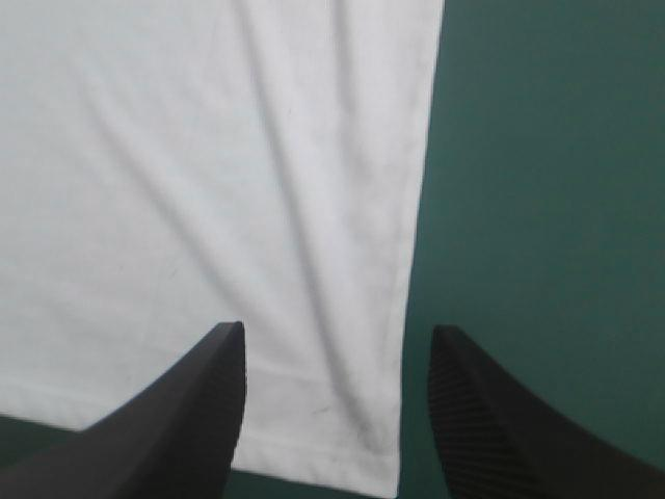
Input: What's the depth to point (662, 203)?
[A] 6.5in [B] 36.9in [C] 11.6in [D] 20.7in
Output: [C] 11.6in
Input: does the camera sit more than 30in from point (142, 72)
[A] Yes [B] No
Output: [B] No
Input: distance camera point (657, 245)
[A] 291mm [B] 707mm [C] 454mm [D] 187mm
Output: [A] 291mm
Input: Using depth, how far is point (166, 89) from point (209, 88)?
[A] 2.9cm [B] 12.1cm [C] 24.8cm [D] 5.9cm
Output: [A] 2.9cm
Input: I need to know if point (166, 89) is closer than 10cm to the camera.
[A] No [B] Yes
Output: [A] No
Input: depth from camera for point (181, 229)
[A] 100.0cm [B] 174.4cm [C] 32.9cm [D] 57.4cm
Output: [C] 32.9cm
